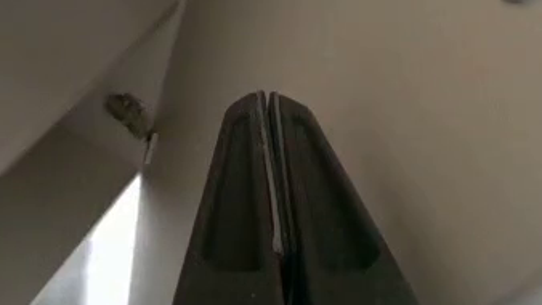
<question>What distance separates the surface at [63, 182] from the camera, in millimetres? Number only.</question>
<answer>617</answer>
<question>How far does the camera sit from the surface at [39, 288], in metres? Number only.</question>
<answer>0.538</answer>
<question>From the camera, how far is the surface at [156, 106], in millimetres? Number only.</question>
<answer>580</answer>
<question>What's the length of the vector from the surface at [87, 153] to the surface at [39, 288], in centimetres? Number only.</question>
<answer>18.2</answer>
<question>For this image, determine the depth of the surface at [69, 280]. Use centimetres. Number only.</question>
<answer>69.7</answer>
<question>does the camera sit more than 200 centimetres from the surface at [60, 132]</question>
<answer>no</answer>
